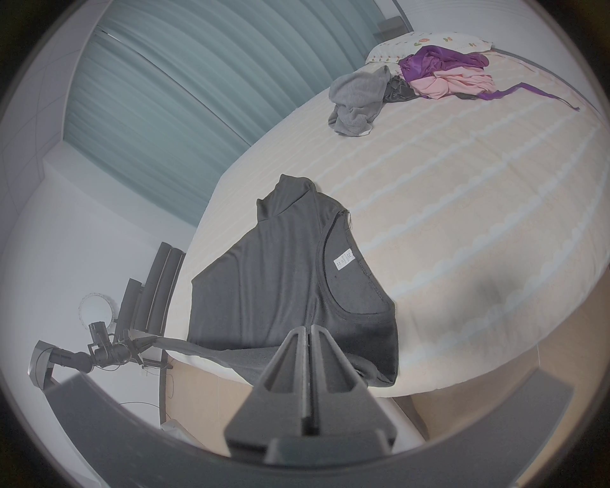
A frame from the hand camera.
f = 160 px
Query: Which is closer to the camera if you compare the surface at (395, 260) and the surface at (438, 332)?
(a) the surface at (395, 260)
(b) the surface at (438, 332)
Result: b
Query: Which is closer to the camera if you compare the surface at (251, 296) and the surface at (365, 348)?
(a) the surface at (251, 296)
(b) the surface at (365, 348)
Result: b
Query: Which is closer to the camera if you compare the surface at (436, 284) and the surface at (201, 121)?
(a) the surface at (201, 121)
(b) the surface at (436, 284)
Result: b
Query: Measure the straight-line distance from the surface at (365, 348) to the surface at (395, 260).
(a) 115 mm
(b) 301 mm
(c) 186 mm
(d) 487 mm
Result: a
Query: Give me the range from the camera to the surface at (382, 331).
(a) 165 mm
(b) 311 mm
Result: a
